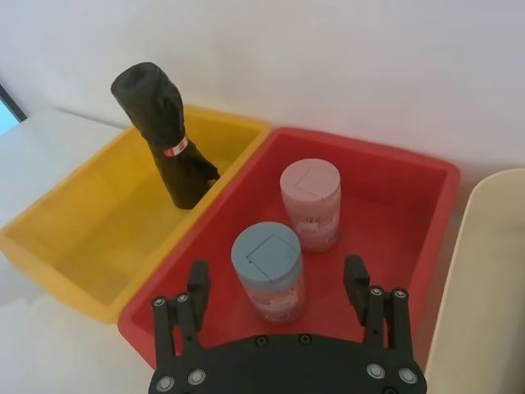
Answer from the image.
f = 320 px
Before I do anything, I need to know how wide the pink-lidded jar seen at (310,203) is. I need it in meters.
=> About 0.046 meters, judging by the image.
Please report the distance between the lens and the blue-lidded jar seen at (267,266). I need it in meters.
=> About 0.217 meters from the camera.
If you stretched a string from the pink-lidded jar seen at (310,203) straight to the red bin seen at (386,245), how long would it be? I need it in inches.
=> approx 4.0 inches
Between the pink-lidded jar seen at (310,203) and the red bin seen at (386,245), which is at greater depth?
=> The red bin, I'd say.
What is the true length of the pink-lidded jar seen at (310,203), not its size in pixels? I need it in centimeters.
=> I make the pink-lidded jar seen at (310,203) about 8.7 centimeters.
